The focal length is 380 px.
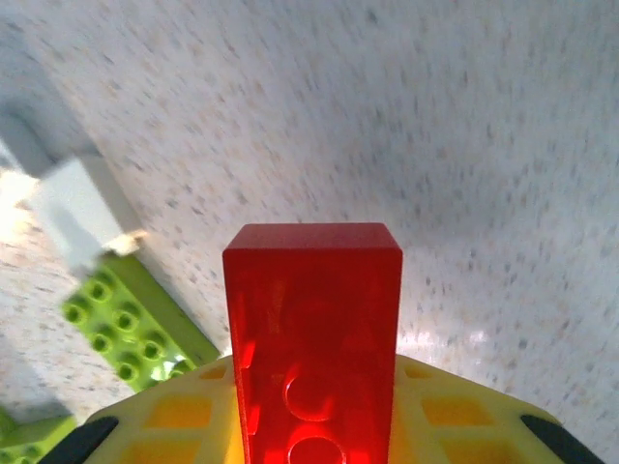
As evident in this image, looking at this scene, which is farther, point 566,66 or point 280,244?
point 566,66

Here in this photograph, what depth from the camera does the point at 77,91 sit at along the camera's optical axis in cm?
16.2

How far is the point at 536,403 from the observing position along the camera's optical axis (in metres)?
0.160

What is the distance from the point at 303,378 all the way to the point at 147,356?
0.347ft

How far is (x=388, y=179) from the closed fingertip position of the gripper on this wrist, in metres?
0.087

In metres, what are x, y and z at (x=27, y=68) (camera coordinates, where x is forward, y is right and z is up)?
(0.163, -0.123, 0.073)

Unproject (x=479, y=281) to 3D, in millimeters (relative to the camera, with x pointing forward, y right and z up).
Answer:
(154, 69, -19)

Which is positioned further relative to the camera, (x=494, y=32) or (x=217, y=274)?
(x=217, y=274)

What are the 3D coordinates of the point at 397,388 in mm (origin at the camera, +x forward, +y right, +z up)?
(72, 17, -29)

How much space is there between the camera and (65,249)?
15.8 centimetres

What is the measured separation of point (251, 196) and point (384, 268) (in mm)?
103

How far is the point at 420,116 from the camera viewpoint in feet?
0.480

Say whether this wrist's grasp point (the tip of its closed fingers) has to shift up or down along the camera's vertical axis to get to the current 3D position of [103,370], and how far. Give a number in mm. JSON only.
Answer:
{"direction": "down", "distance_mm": 32}

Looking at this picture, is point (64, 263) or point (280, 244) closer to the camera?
point (280, 244)

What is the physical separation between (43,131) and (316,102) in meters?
0.123

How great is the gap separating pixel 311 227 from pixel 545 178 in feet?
0.365

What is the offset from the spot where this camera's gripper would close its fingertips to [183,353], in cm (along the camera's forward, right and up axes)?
(6.2, -5.4, -1.4)

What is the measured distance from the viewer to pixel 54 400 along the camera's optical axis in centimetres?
19.1

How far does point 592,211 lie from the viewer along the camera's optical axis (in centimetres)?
14.4

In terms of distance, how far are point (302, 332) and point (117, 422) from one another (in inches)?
1.33

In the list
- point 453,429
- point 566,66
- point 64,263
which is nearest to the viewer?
point 453,429

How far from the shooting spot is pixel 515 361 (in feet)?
0.518

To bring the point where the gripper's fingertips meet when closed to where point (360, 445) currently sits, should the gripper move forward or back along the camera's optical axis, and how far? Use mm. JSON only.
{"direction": "back", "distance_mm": 17}

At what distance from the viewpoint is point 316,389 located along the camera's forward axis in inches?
2.89

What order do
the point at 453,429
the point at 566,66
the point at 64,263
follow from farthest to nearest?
the point at 64,263 > the point at 566,66 > the point at 453,429

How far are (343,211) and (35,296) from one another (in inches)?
6.09

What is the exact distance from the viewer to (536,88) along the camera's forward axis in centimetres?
13.9
